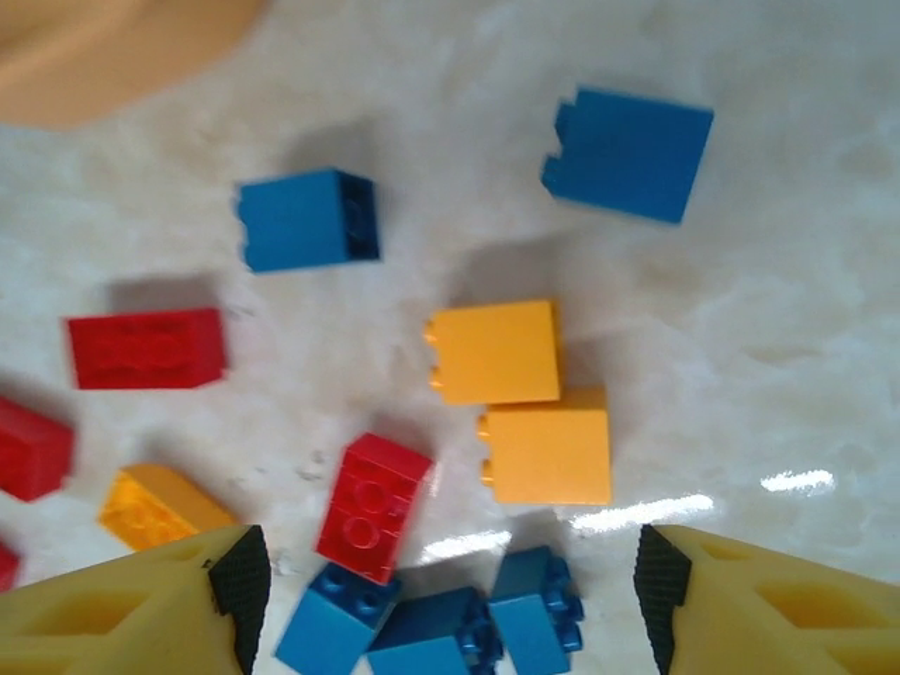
**Question:** Please work out how wide one of the loose legos is. [centimeters]
**Answer:** about 3.2 centimetres

**Question:** How much does one of the loose legos measure along its longest side? [centimeters]
**Answer:** about 5.2 centimetres

**Question:** depth from camera for the table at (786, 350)
[centimeters]
**Answer:** about 18.2 centimetres

